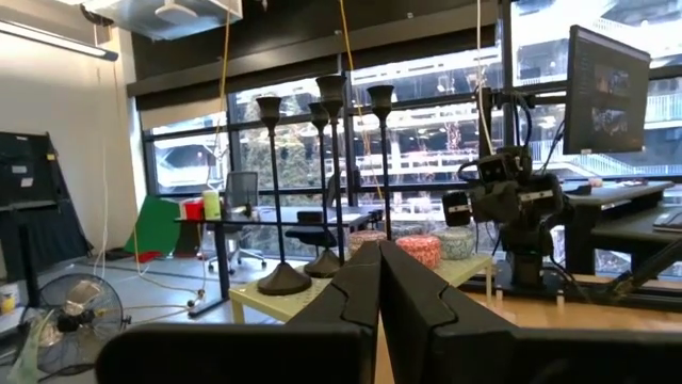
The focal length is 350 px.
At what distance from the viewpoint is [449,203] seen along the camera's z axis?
63.5 cm

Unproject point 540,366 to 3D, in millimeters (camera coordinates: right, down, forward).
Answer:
(20, 18, 36)

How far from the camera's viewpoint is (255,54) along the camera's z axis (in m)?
4.02

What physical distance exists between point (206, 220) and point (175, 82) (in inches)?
108.99

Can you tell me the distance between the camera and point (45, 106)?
12.516 feet

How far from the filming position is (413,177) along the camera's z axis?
363.9cm

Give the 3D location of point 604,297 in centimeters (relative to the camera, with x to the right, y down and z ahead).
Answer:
(48.8, 19.0, 63.9)

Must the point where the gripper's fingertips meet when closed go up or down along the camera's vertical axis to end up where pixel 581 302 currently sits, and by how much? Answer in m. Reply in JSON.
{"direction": "down", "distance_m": 0.185}

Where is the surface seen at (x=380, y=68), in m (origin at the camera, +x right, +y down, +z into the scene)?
(0.388, -1.338, 3.637)

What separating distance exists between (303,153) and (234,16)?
65.82 inches

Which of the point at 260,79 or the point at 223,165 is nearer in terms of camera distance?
the point at 260,79

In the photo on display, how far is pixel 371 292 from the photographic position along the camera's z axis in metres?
0.07

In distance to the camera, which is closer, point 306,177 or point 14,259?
point 14,259

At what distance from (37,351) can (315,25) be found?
3539 millimetres

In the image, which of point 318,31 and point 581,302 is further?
point 318,31

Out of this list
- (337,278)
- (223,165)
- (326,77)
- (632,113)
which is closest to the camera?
(337,278)

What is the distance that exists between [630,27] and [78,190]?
5.97m

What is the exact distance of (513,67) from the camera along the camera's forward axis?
327.7 cm

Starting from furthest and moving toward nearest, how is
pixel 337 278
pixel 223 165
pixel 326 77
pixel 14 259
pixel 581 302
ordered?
pixel 223 165
pixel 14 259
pixel 581 302
pixel 326 77
pixel 337 278

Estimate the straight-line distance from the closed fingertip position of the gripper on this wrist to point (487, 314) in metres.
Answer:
0.05

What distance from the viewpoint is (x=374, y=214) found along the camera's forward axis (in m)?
2.46

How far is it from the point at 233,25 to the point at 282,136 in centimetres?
142.7

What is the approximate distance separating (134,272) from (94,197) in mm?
1123

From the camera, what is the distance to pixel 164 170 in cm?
488.7

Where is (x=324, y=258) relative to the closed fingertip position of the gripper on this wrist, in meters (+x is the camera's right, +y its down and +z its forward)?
(-0.039, 0.072, 0.388)

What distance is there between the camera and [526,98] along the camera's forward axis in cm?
128.2

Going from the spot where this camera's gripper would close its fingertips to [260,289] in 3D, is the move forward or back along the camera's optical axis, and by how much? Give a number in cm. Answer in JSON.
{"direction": "forward", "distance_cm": 31.6}
